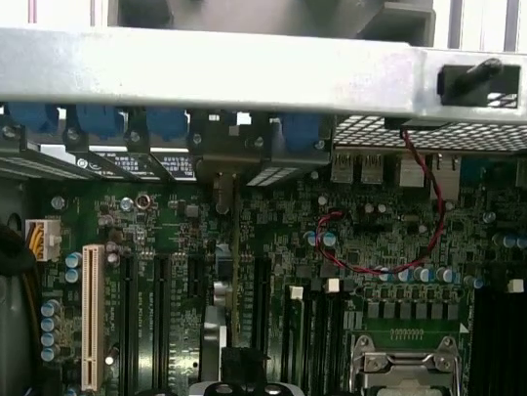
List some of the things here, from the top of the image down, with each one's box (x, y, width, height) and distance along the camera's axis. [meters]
blue plastic clip: [7, 103, 52, 31], 0.114 m
blue plastic clip: [76, 105, 48, 33], 0.114 m
blue plastic clip: [146, 108, 42, 34], 0.115 m
blue plastic clip: [280, 113, 42, 39], 0.116 m
white power connector: [24, 219, 37, 43], 0.216 m
blue silver capacitor: [322, 232, 15, 15], 0.232 m
beige expansion slot: [81, 244, 24, 147], 0.224 m
blue silver capacitor: [64, 251, 18, 18], 0.228 m
black memory slot: [152, 254, 20, 135], 0.237 m
black memory slot: [251, 257, 20, 97], 0.238 m
blue silver capacitor: [64, 269, 17, 15], 0.228 m
blue silver capacitor: [40, 299, 21, 19], 0.229 m

